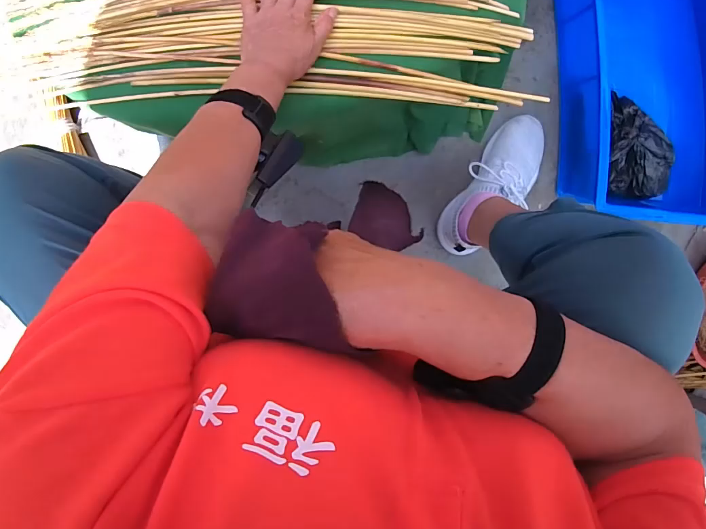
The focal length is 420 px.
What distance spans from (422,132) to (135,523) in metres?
0.64

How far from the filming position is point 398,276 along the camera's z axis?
21.0 centimetres

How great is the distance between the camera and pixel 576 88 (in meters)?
0.58

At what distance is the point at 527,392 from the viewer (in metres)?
0.22

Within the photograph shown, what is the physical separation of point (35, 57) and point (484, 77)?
0.70m

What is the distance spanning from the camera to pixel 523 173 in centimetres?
62.1

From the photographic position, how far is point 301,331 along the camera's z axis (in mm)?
222

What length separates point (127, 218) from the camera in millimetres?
234

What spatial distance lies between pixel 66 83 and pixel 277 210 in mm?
405

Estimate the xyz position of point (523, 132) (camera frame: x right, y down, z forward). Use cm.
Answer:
(28.1, -21.1, 61.6)

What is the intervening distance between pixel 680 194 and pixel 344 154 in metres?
0.66

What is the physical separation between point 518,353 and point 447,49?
0.37 meters

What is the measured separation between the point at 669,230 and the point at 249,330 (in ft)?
2.93

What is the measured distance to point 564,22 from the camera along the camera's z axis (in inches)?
22.30

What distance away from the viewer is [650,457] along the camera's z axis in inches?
7.96

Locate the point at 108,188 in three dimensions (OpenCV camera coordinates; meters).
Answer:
(-0.232, -0.071, 0.344)

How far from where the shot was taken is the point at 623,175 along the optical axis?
58.1cm

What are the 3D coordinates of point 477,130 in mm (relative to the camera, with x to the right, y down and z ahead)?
(208, -220, 645)
